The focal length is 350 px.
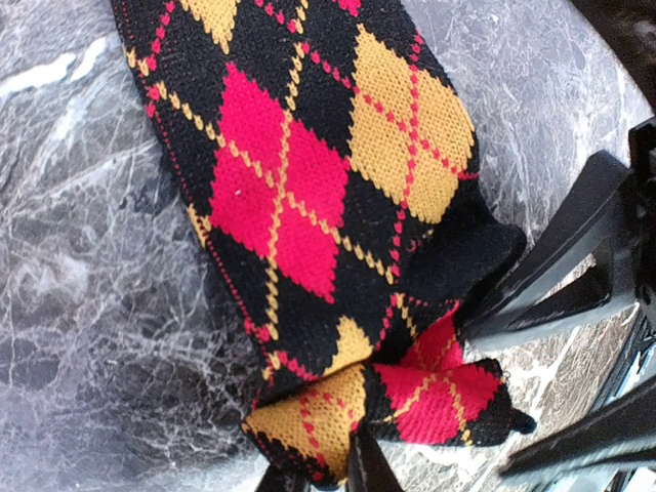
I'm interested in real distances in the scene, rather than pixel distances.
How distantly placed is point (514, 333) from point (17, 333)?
14.9 centimetres

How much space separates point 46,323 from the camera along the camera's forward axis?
0.214 ft

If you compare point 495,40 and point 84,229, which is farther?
point 495,40

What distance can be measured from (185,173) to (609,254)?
0.131 m

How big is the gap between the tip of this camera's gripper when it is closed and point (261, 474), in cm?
2.7

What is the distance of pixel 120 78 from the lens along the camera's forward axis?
0.212 feet

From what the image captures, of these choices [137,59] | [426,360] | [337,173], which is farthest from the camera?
[426,360]

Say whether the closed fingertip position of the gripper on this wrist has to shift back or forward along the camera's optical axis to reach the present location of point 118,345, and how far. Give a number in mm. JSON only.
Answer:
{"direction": "back", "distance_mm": 19}

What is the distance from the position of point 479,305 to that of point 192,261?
0.090 meters

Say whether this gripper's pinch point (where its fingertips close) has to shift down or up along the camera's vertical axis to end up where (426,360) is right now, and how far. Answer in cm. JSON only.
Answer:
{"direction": "up", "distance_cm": 1.8}

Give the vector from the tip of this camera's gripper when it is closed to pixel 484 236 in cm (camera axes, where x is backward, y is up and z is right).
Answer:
(-0.8, 5.7, 4.8)

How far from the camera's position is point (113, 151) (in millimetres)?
67

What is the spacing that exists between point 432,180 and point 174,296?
7.2 cm

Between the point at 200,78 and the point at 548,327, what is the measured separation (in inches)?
5.33

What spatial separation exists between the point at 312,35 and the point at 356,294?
0.219 feet

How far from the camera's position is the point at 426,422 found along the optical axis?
0.260ft

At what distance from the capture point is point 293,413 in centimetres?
7.4

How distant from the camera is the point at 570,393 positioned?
0.591ft

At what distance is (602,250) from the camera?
9.4 centimetres

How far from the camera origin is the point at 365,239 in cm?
8.8

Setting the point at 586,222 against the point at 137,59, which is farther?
the point at 586,222

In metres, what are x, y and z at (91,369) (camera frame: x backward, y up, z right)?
(-0.071, -0.030, -0.056)

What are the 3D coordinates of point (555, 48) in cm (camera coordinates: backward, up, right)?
(-12.5, 9.6, 11.5)

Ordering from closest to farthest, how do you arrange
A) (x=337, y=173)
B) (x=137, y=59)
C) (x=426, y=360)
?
(x=137, y=59) < (x=337, y=173) < (x=426, y=360)

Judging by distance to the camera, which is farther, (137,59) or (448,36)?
(448,36)

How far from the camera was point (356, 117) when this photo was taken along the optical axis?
0.272 feet

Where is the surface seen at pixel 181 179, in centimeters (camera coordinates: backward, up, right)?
(-7.2, 1.5, -3.0)
